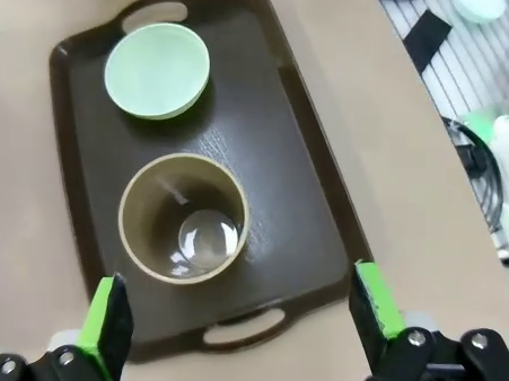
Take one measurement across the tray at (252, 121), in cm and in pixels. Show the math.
True size: about 28.3 cm
Edge pixels: (73, 221), (318, 124)
Size in the image = sqrt((318 - 73)^2 + (221 - 124)^2) = 264 px
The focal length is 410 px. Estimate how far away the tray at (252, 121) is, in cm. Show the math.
Distance from the camera = focal length * true size / size in the image = 410 * 28.3 / 264 = 44.0 cm
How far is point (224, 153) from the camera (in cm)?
44.3
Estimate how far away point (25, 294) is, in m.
0.386
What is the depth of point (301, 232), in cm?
42.1
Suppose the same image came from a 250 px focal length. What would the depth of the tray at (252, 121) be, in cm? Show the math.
Distance from the camera = focal length * true size / size in the image = 250 * 28.3 / 264 = 26.8 cm
